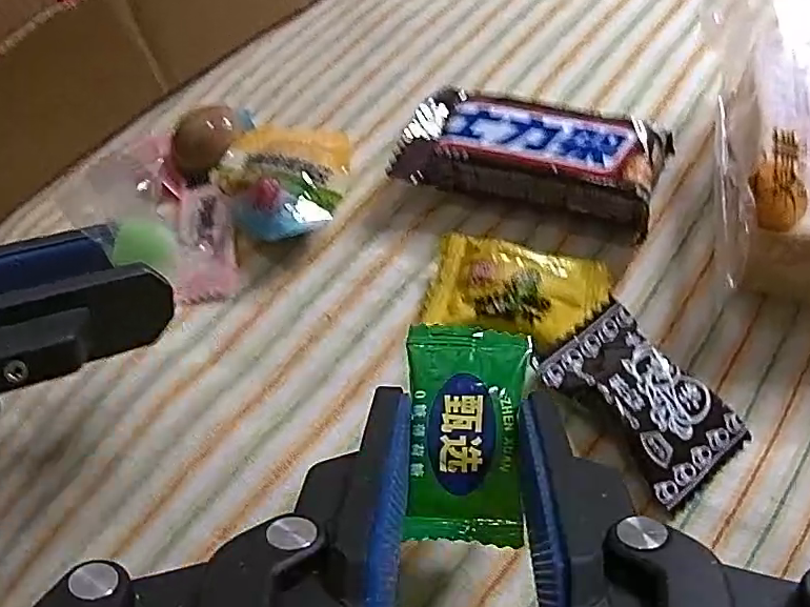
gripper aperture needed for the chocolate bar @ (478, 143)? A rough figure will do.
I'd put it at 3 centimeters.
